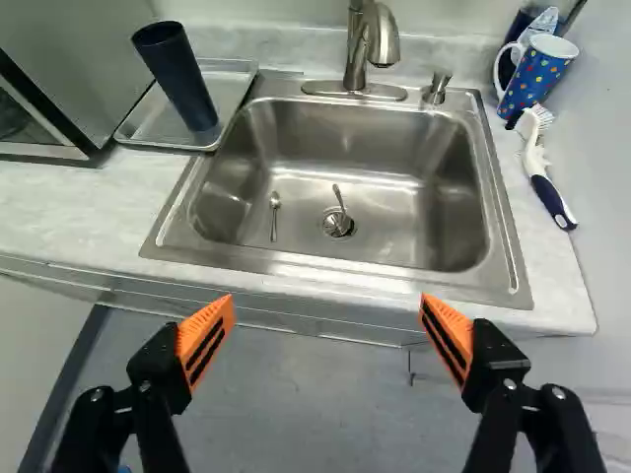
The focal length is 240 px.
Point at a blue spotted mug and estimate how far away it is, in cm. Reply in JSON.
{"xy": [548, 54], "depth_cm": 40.3}
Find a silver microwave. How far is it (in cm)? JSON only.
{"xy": [73, 71], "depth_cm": 38.6}
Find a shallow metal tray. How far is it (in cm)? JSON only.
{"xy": [154, 123], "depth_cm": 53.3}
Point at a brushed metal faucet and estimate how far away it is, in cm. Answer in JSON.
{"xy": [373, 32], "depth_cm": 33.1}
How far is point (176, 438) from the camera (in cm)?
8.6
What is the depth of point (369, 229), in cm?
65.8
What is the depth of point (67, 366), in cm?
99.9
